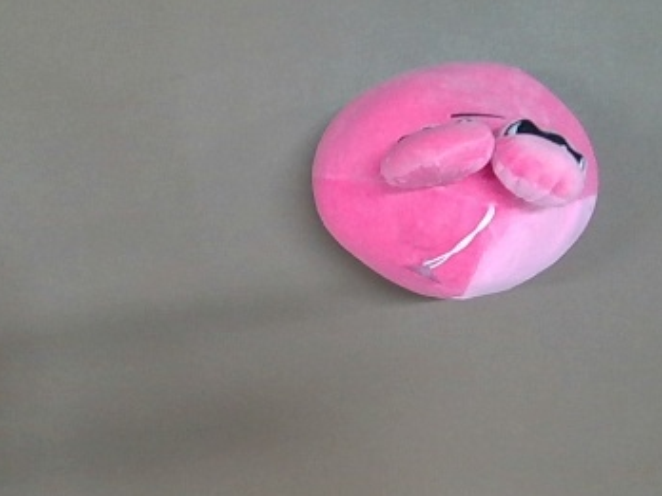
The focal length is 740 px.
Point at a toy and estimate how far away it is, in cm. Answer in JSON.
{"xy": [461, 202], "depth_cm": 43.9}
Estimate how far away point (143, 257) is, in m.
0.60
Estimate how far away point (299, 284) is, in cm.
60.0
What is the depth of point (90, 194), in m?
0.60
